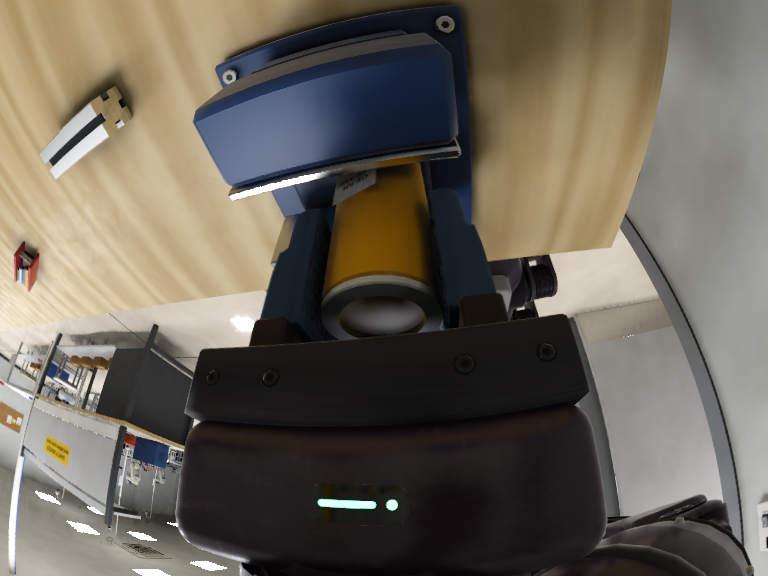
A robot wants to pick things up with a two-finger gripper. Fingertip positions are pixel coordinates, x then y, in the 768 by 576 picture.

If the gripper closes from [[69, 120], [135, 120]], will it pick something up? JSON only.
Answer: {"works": false, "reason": "finger_hits_object"}

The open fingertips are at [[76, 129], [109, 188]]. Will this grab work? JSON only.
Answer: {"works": false, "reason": "finger_hits_object"}

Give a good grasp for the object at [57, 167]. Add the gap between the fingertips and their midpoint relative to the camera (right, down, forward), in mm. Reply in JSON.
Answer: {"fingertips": [[72, 104], [103, 155]], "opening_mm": 52, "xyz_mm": [-227, -121, 145]}

